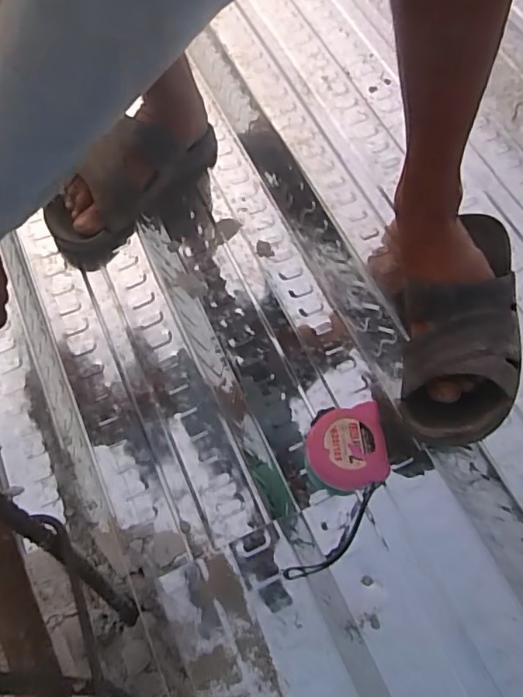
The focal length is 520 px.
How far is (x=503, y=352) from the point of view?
0.486 m

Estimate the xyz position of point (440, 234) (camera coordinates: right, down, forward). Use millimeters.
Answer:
(170, -108, 494)

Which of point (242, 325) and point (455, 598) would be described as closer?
point (455, 598)

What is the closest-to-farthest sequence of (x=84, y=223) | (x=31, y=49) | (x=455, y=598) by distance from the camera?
(x=31, y=49) → (x=455, y=598) → (x=84, y=223)

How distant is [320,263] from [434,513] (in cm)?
30.6

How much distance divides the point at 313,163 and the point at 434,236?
0.213 m

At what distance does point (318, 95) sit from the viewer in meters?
0.691

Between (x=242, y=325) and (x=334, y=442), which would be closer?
(x=334, y=442)

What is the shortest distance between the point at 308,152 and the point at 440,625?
0.537 metres

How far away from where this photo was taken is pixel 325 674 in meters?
0.423

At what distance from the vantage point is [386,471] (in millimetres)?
508

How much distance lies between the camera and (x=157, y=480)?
493 mm

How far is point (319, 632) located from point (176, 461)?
0.194 m

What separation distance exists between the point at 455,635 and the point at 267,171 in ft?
1.845

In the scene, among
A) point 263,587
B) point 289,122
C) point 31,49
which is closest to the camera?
point 31,49

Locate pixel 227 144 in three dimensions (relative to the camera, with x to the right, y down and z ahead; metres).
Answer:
(-0.046, -0.279, 0.713)

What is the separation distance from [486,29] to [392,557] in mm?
455

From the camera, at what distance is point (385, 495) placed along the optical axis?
52.9 cm

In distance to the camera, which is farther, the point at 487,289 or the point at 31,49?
the point at 487,289

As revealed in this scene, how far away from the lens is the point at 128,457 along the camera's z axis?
0.501m

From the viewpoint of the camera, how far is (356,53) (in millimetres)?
793

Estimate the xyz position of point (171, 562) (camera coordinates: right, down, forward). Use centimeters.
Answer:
(-7.9, 18.9, 46.0)

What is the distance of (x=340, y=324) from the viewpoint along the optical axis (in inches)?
23.88
